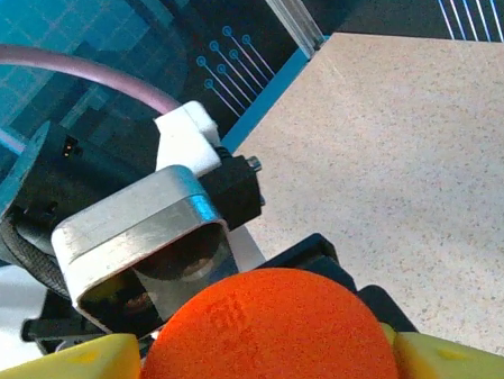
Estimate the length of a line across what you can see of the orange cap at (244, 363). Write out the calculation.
Actual span ≈ 4.7 cm
Opposite edges: (145, 363), (394, 363)
Span in the image = 394 − 145 = 249 px
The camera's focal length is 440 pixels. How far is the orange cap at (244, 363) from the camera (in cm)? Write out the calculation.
Depth = focal length × actual span / span in the image = 440 × 4.7 / 249 = 8.3 cm
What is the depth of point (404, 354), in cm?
8.5
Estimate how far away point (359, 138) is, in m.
0.622
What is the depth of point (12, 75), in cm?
64.4
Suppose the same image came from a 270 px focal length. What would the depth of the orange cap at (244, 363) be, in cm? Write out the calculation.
Depth = focal length × actual span / span in the image = 270 × 4.7 / 249 = 5.1 cm
